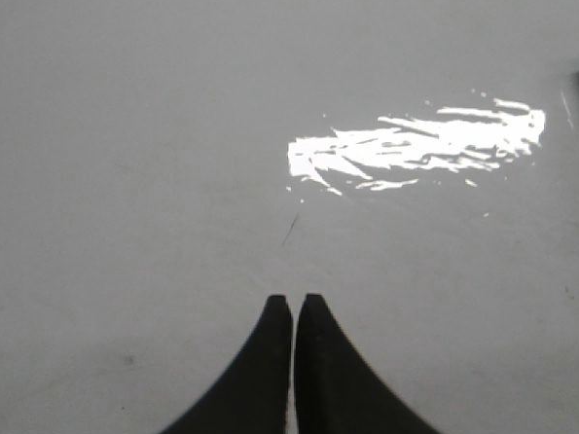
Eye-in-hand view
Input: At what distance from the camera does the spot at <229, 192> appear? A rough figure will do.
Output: 22 centimetres.
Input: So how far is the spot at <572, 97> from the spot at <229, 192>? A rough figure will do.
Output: 18 centimetres.
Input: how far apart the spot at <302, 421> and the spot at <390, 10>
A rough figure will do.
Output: 23 centimetres.
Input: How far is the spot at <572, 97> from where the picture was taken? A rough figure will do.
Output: 24 centimetres.
